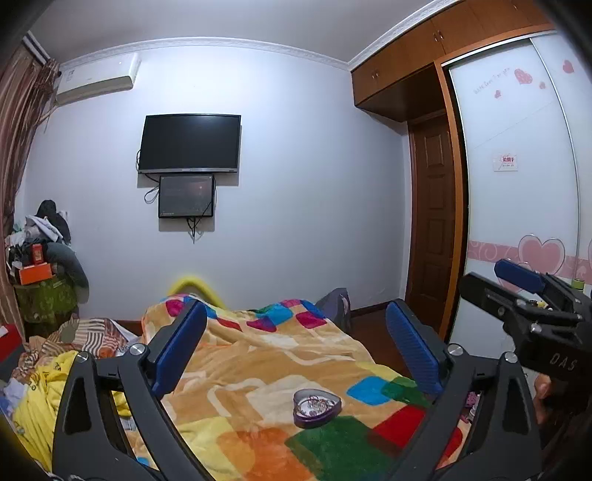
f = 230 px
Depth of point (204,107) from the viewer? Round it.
1.4 metres
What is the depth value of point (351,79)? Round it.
1.9 metres
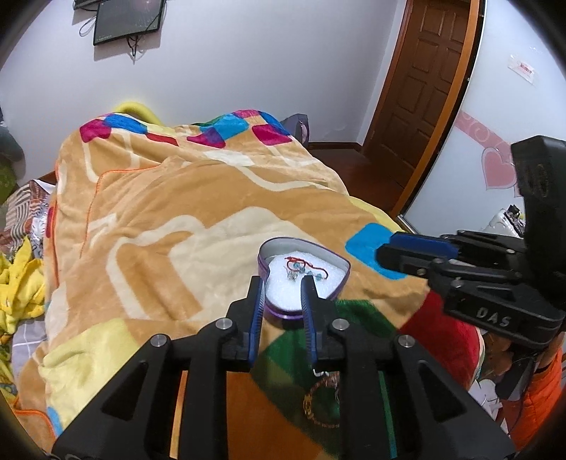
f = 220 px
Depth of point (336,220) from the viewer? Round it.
0.3 metres
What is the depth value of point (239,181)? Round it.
0.3 metres
